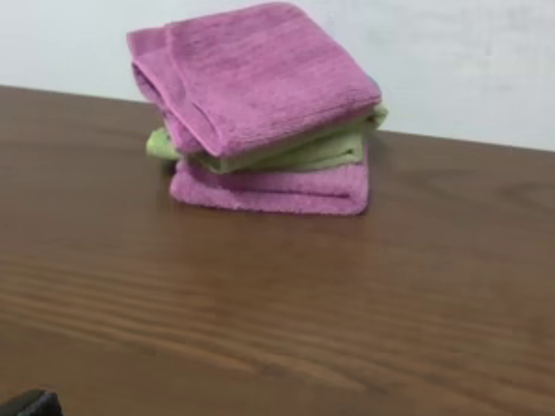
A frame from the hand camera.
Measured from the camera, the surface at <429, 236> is 45 centimetres away.
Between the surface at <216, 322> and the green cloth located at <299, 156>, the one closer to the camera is the surface at <216, 322>.
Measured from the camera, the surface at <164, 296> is 39 centimetres away.
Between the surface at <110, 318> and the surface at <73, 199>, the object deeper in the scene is the surface at <73, 199>.
